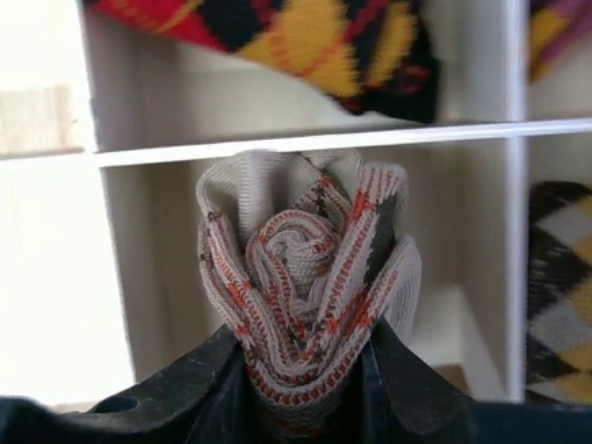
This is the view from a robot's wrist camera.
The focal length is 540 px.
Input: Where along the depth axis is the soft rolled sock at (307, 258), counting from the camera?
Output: About 4.6 inches from the camera.
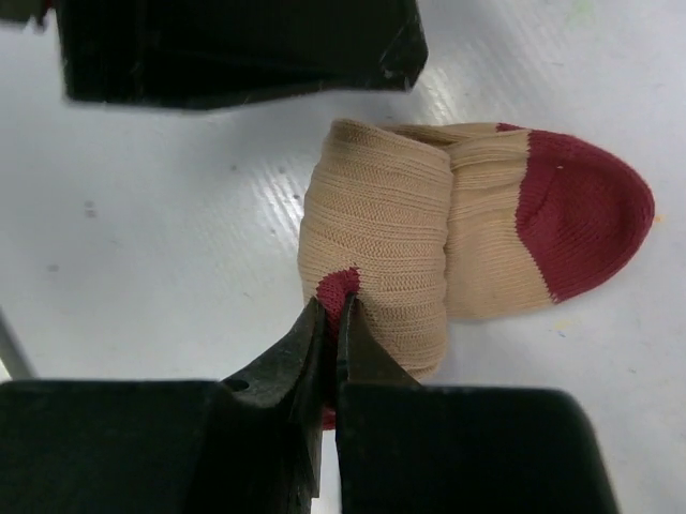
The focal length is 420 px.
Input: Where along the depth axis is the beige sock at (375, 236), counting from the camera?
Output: About 5.4 inches from the camera.
